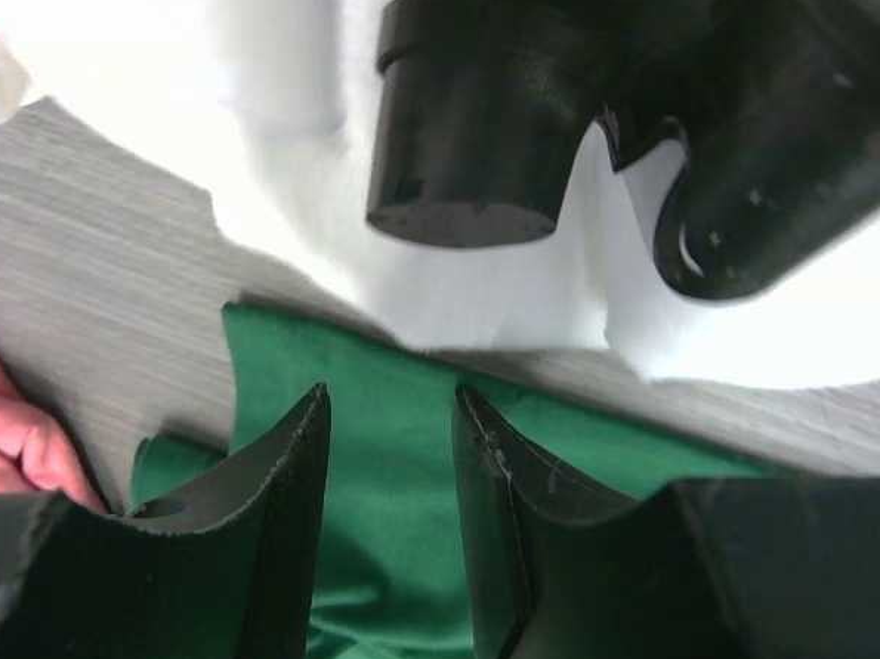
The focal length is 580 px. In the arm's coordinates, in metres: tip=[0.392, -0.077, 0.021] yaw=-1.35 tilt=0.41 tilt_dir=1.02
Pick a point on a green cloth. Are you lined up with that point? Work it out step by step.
Green cloth: at (392, 602)
Going straight down, the gripper lands at: (404, 379)
Offset right in the picture: about 0.002 m
Offset up in the picture: about -0.077 m
Picture right, in the arm's axes = (cos(yaw), sin(yaw)) = (cos(-1.35), sin(-1.35)) = (0.219, -0.976)
Picture up, in the arm's axes = (-sin(yaw), cos(yaw)) = (0.976, 0.219)
Move = offset right * picture right + offset up * picture up = 0.002 * (0.219, -0.976) + (-0.077) * (0.976, 0.219) = (-0.075, -0.019) m
Target = tip + move = (0.392, -0.077) + (-0.075, -0.019) = (0.317, -0.096) m
Distance to move = sqrt((-0.075)^2 + (-0.019)^2) = 0.077 m
Lined up (within 0.02 m)? 0.077 >= 0.02, so no
